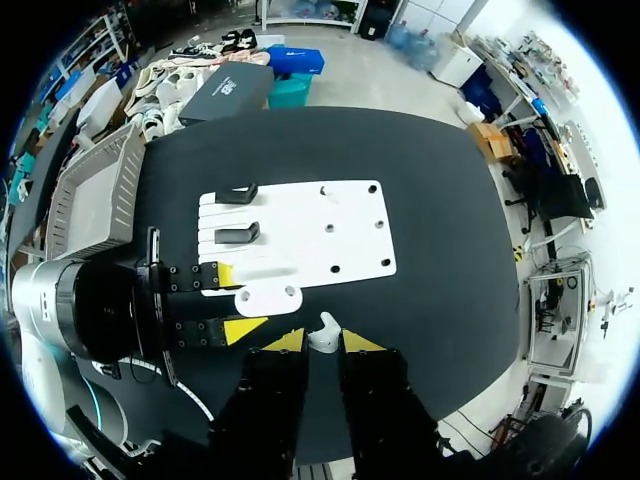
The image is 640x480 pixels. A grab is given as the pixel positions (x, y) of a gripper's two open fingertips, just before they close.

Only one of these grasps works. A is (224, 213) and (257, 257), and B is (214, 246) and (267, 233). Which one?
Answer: B

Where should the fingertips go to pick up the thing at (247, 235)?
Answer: [[213, 247], [268, 228]]

